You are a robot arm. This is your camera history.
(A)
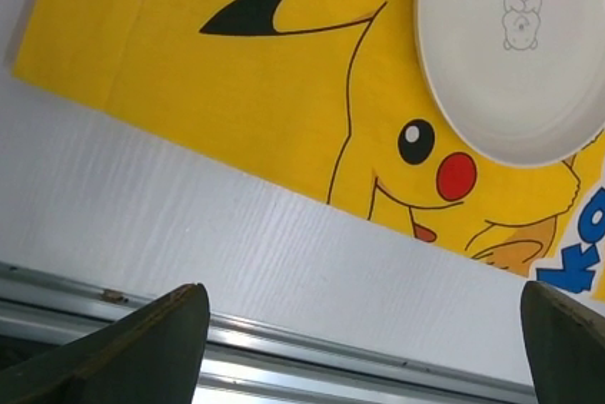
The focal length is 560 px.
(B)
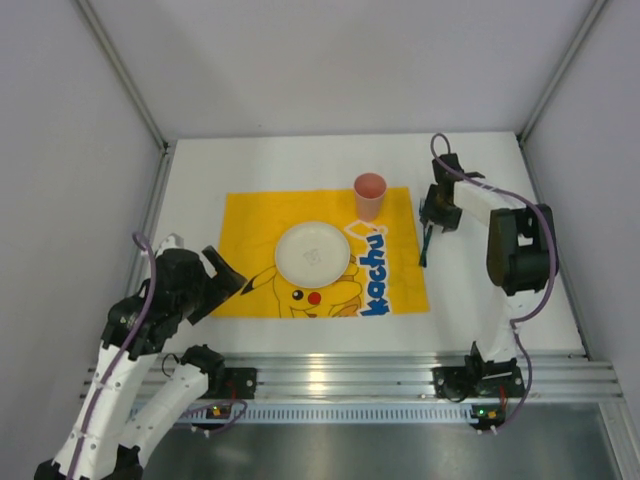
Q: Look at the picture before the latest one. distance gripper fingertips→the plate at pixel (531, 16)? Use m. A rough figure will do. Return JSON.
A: {"result_m": 0.30}
